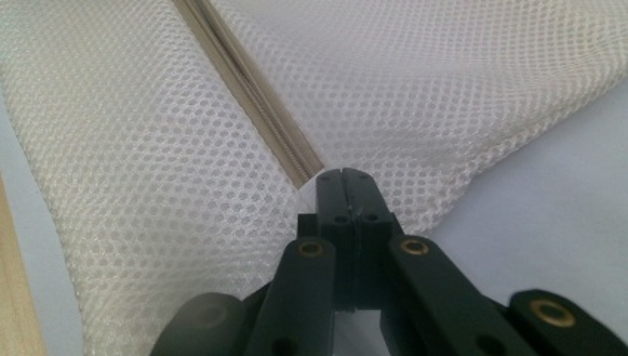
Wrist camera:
The zipper at [245, 89] is how far from the mat at [547, 193], in centimeters? Number only.
=> 12.0
Please compute the straight-line distance between point [99, 131] and point [434, 54]. Use centimeters. Number only.
=> 13.1
Is point [304, 162] nearer the camera than the mat at [547, 193], or is it the reverse?
=> point [304, 162]
